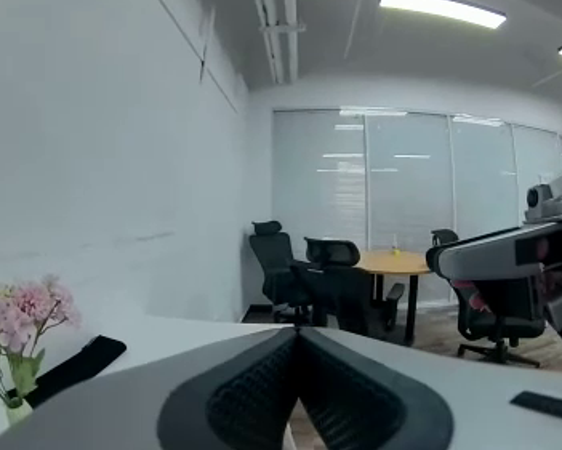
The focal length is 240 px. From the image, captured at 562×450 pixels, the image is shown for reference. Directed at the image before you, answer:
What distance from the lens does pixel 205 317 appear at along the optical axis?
152.7cm

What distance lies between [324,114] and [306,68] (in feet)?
2.11

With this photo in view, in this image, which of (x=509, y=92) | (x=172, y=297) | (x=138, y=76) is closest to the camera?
(x=138, y=76)

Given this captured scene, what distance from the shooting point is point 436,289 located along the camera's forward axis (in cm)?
259.1

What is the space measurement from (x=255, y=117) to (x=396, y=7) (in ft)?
5.99

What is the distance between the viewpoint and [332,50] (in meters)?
2.52

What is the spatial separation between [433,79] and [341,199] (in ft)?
6.53

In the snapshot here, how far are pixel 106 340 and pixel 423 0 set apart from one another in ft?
9.03

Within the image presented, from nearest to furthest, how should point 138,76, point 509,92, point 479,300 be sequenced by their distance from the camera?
point 479,300 < point 138,76 < point 509,92

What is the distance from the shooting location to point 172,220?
1161 millimetres

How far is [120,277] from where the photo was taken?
0.79 metres

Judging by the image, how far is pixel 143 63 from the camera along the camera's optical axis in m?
0.81

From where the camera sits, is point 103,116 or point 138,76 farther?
point 138,76

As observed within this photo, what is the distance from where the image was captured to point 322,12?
89.22 inches

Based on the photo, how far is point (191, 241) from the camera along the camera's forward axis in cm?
136.6

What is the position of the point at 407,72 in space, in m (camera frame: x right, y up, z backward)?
(1.556, 1.891, -2.438)

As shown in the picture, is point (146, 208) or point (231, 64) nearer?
point (146, 208)

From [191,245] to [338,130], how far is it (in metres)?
2.09

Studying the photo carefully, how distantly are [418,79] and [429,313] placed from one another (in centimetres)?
289.0

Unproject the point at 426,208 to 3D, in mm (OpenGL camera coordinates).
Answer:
(1697, 175, -2526)

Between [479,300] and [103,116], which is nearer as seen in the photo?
[479,300]

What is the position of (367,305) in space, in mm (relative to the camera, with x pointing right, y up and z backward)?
(481, -456, -1276)

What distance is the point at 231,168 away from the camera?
211.9 cm
